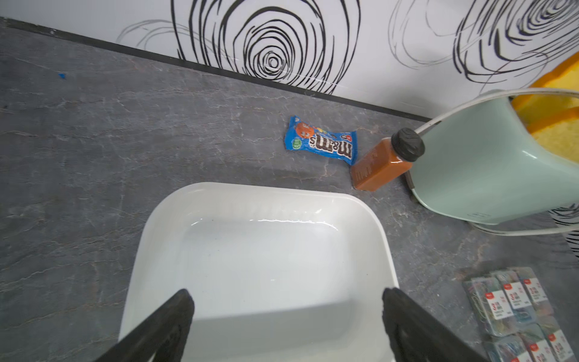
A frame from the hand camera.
- TCP advance needed to reach the amber bottle: 7.6 in
- the amber bottle left-right relation to gripper: right
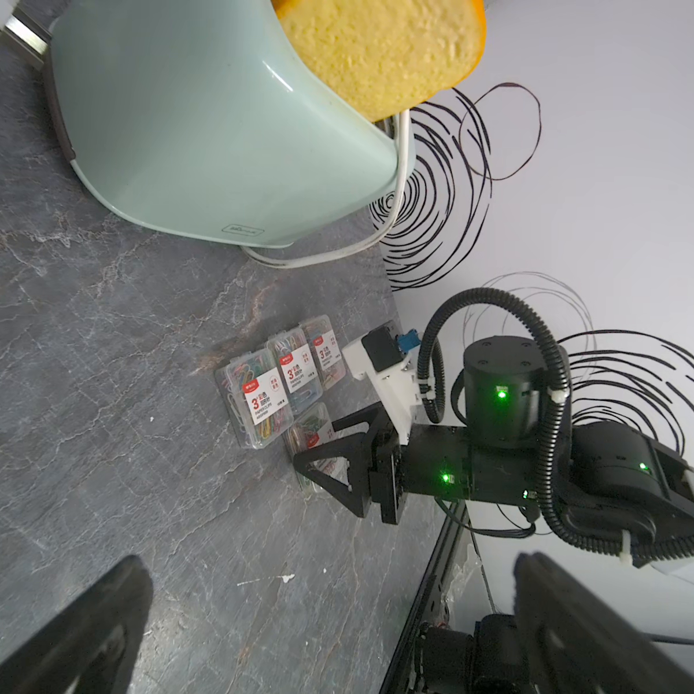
- TCP advance needed to reach the spongy yellow slice: 7.4 in
- the spongy yellow slice left-right relation to gripper: right
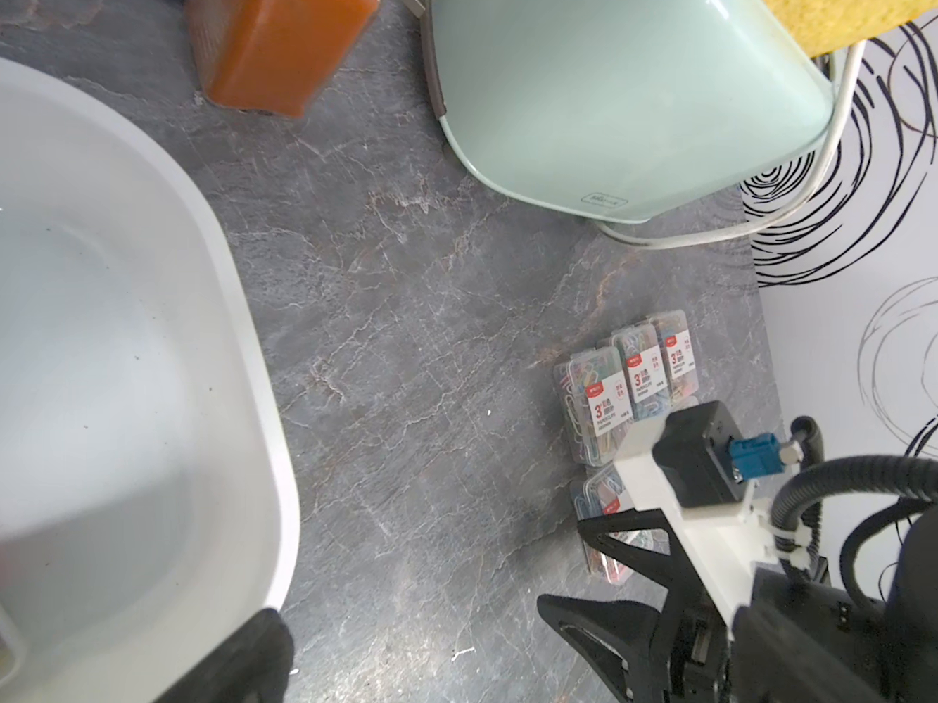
- TCP advance needed to reach the brown bottle: 4.9 in
- the brown bottle left-right relation to gripper: left
